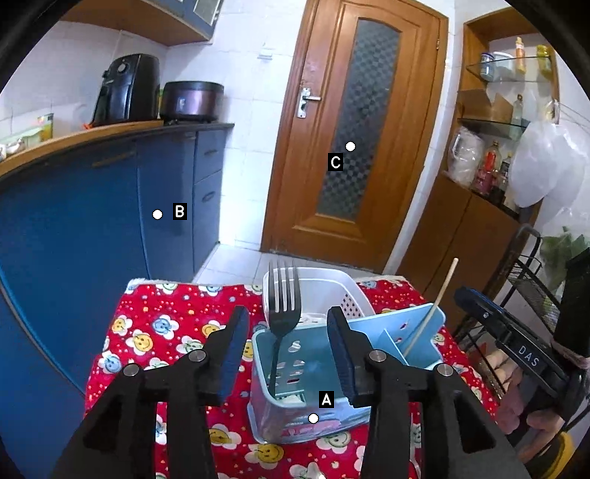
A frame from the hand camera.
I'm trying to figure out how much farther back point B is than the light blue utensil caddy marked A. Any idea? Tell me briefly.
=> Estimated 54.8 cm.
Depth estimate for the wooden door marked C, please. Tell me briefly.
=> Estimated at 119.8 cm.
